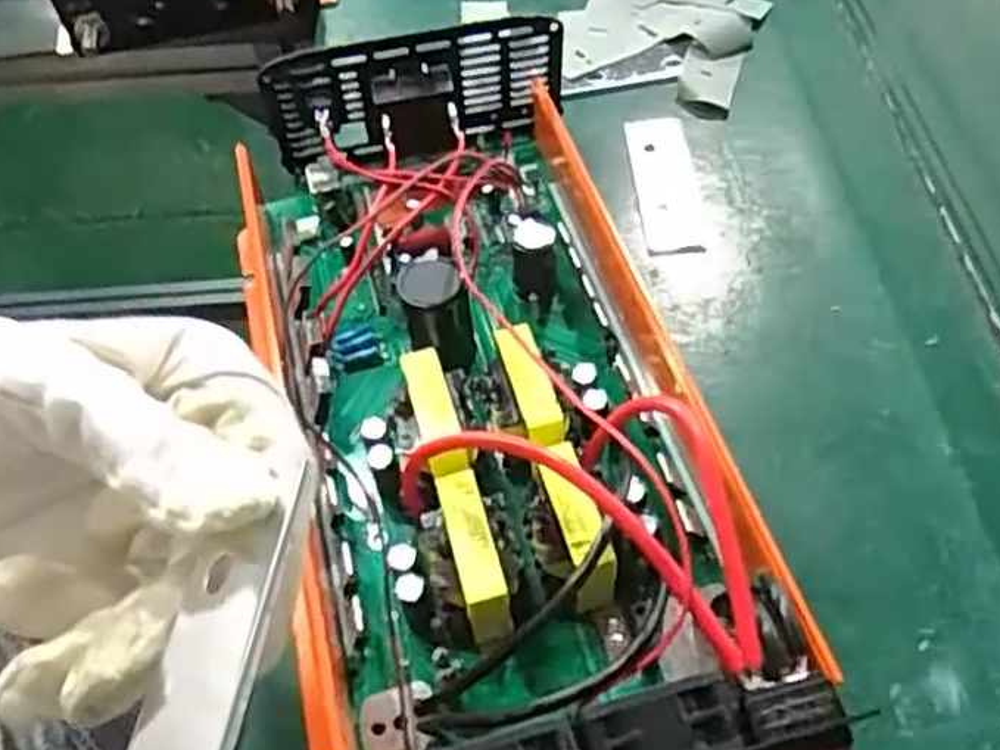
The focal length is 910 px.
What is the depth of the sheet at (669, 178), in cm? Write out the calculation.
Edge pixels: (654, 119), (678, 254)
Real span ≈ 6.3 cm
Span in pixels = √((678 - 654)² + (254 - 119)²) = 137 px
Distance from the camera = focal length · real span / span in pixels = 910 · 6.3 / 137 = 41.8 cm
